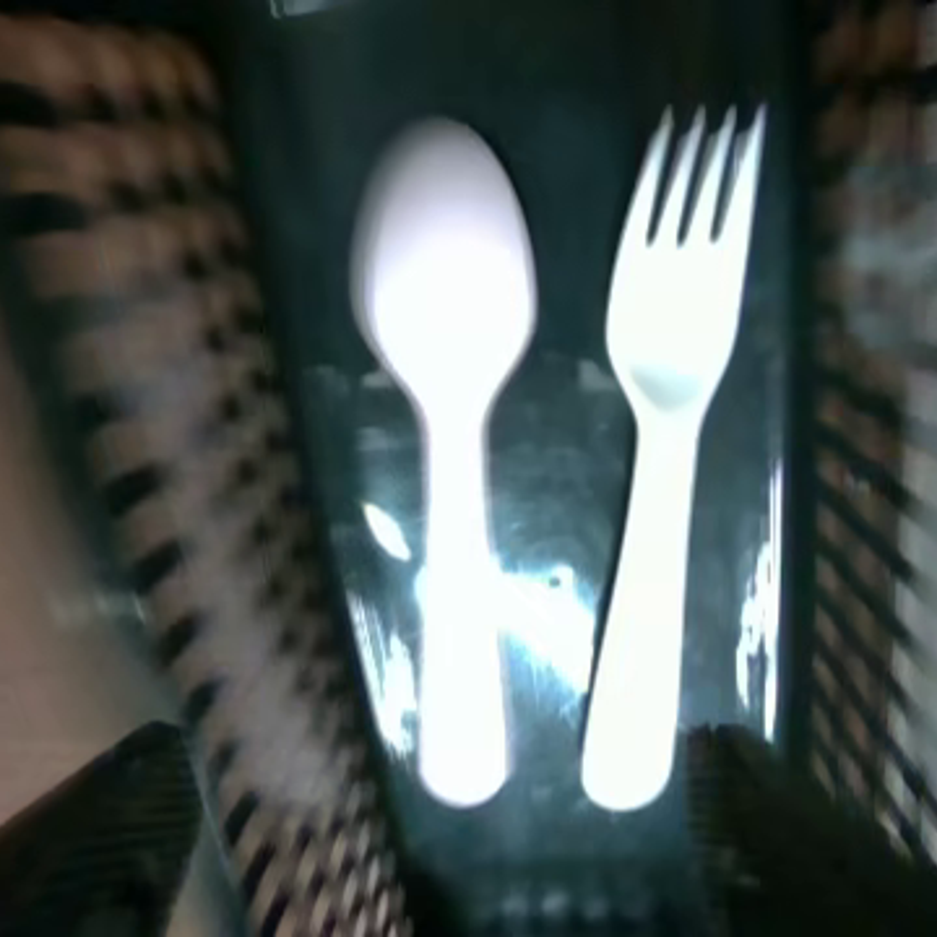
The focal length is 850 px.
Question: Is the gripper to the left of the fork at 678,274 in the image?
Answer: yes

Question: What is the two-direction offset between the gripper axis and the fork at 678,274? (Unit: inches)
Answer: Move 1.9 inches right and 1.4 inches up.

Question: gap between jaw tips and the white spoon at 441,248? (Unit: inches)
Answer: Approximately 4.1 inches.

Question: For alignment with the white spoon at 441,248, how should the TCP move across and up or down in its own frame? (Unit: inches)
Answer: Shift 0.1 inches right and 1.5 inches up.

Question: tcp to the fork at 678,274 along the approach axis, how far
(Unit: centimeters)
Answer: Looks like 9.3 centimeters.

